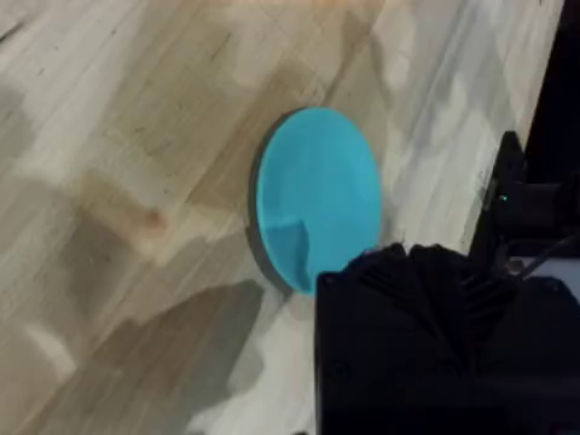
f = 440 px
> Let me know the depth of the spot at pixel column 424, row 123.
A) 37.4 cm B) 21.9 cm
A)
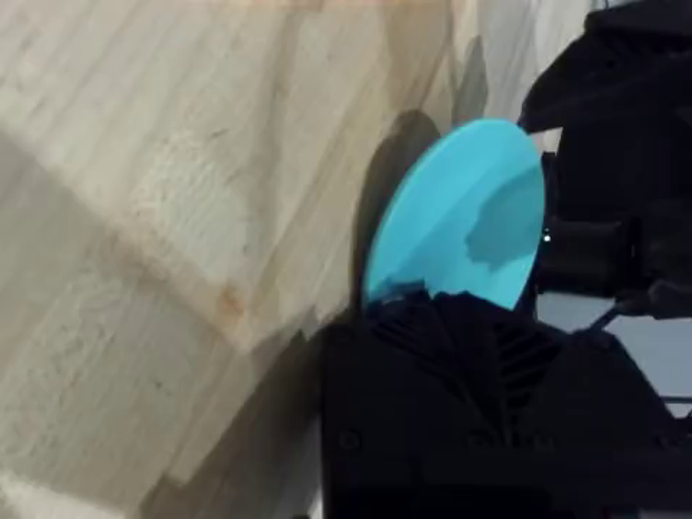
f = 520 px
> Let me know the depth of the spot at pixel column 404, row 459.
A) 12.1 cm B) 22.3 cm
A)
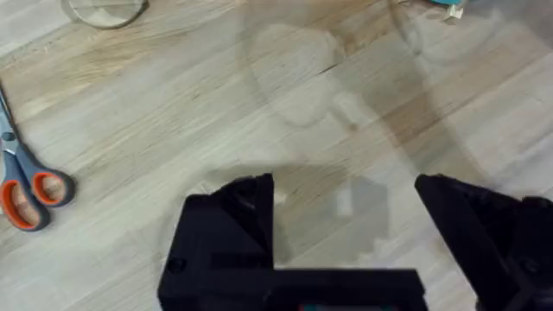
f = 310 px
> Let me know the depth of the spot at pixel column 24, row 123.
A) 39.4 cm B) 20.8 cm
A)
